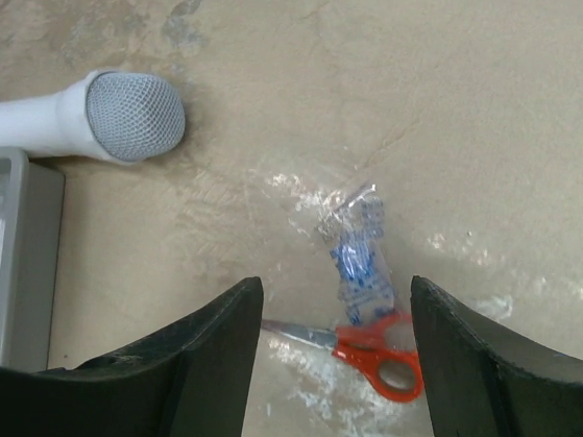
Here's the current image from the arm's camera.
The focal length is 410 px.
Is the small packet at 353,228 positioned less than 0.98 inches from the arm's fingertips? Yes or no?
=> no
Approach-axis distance from fingertips to the grey divided tray at 30,189, please.
=> about 3.3 inches
How far is the grey divided tray at 30,189 laterally from where the fingertips are?
=> left 6.8 inches
